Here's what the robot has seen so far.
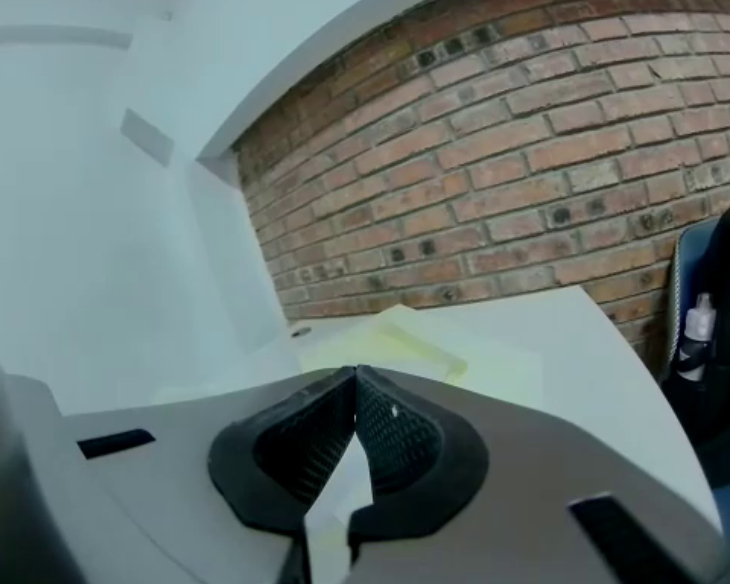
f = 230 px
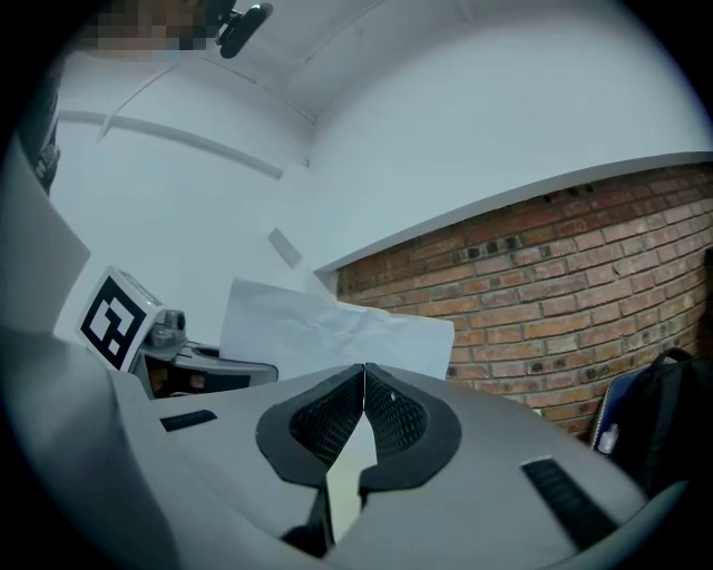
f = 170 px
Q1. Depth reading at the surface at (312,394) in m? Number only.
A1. 0.068

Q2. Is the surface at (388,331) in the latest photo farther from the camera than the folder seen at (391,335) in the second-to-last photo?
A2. no

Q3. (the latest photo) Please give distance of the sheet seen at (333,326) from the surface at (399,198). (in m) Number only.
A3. 0.563

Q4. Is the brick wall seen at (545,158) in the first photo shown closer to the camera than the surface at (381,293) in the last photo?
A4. yes

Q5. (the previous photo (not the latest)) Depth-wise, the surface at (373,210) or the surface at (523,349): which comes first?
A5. surface at (523,349)

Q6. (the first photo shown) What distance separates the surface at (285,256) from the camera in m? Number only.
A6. 0.744

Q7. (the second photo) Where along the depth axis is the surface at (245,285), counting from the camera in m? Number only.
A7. 0.159

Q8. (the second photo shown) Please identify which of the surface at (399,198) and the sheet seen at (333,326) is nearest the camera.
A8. sheet seen at (333,326)

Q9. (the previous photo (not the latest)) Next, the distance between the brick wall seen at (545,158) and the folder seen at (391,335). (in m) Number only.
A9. 0.465

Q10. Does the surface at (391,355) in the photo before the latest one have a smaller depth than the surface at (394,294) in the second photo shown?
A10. yes

